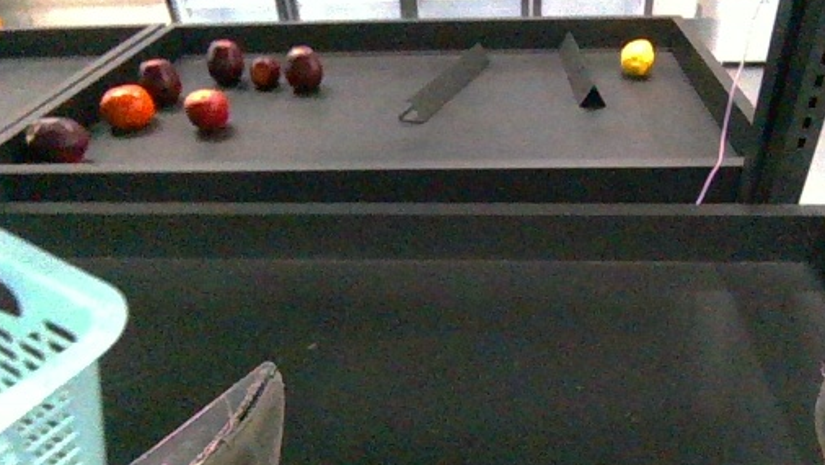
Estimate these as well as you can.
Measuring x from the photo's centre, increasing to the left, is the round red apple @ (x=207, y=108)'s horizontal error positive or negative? positive
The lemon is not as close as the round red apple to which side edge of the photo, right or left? left
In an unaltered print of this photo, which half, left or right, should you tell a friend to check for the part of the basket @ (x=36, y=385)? left
